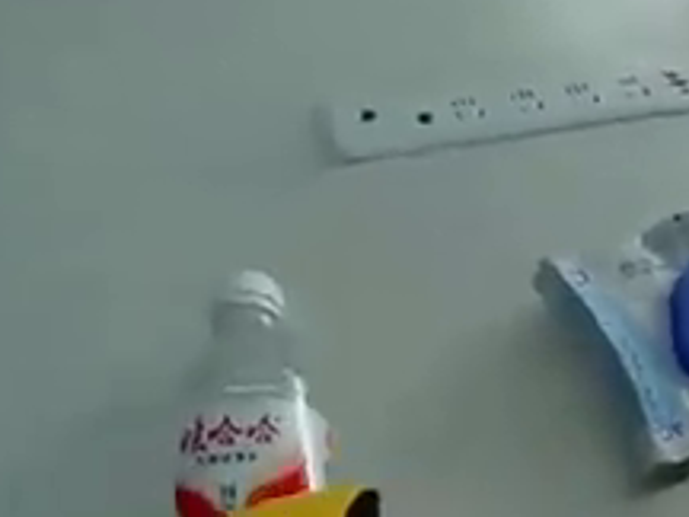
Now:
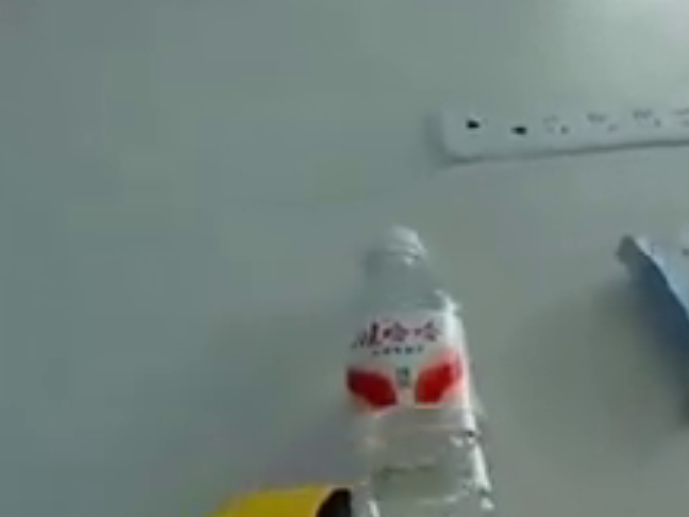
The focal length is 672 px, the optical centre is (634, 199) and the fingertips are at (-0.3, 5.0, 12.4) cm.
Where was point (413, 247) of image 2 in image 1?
[266, 298]
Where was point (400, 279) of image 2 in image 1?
[251, 342]
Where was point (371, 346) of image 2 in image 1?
[198, 446]
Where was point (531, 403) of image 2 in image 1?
[442, 470]
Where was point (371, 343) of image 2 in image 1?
[199, 441]
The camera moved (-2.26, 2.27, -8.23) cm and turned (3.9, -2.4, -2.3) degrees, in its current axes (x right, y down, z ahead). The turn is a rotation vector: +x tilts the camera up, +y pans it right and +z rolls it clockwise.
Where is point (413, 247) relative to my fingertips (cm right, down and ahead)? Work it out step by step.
Match in image 1: (266, 298)
Lens distortion: too large to triangulate
Estimated depth ≈ 30.9 cm
Right of the camera ≈ -10.6 cm
Down from the camera ≈ 2.3 cm
Offset = (right, down, depth) − fingertips = (-10.6, 2.3, 30.9) − (-0.3, 5.0, 12.4) = (-10.3, -2.7, 18.5) cm
Would closing now pinch that exact spot? no
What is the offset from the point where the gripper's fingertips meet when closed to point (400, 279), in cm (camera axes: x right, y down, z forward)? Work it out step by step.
Match in image 1: (251, 342)
Lens distortion: too large to triangulate
Estimated depth ≈ 28.3 cm
Right of the camera ≈ -10.4 cm
Down from the camera ≈ 3.5 cm
Offset = (right, down, depth) − fingertips = (-10.4, 3.5, 28.3) − (-0.3, 5.0, 12.4) = (-10.1, -1.5, 15.9) cm
Would closing now pinch that exact spot? no
